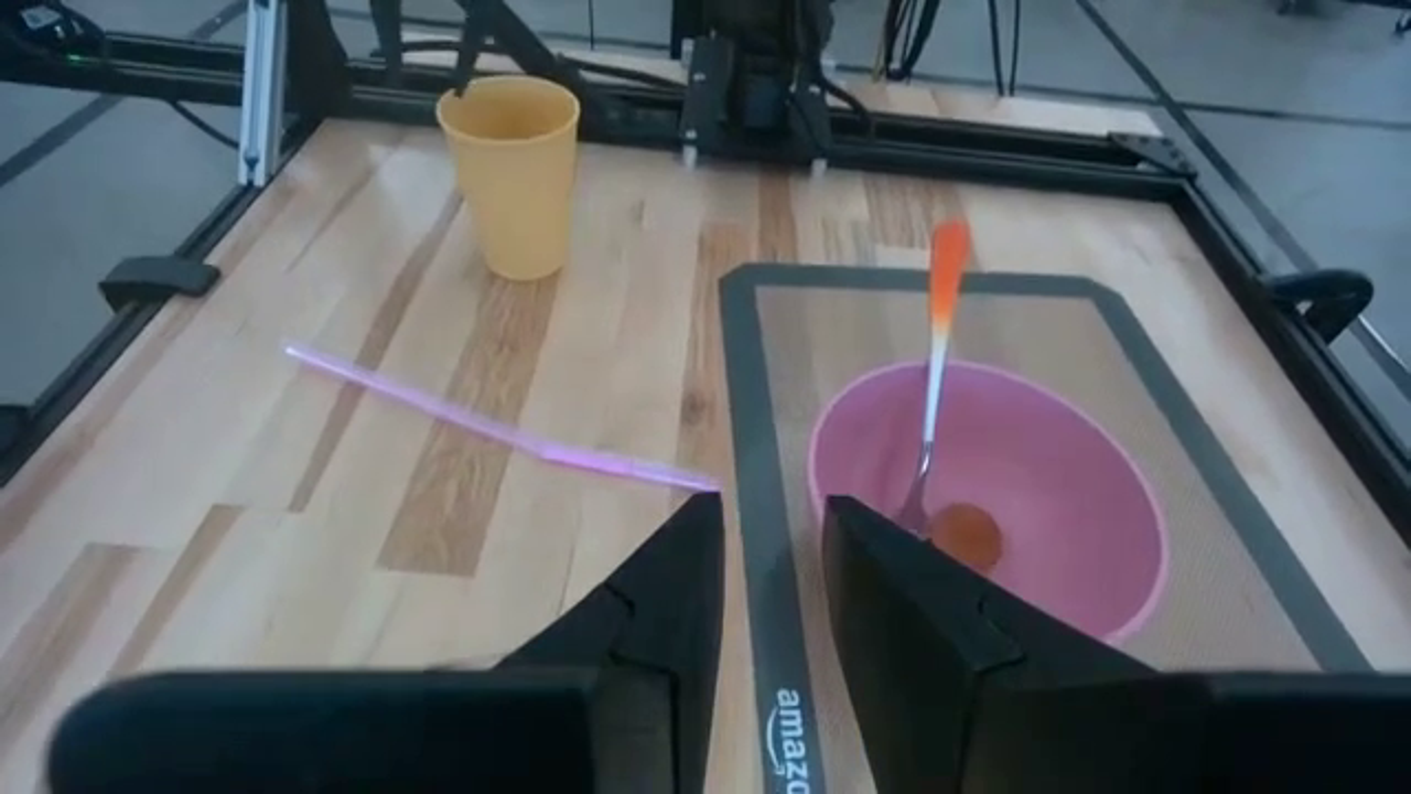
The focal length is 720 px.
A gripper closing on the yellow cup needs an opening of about 68 millimetres.
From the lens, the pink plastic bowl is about 351 millimetres away.
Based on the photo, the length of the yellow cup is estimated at 122 millimetres.
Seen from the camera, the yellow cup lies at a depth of 443 millimetres.
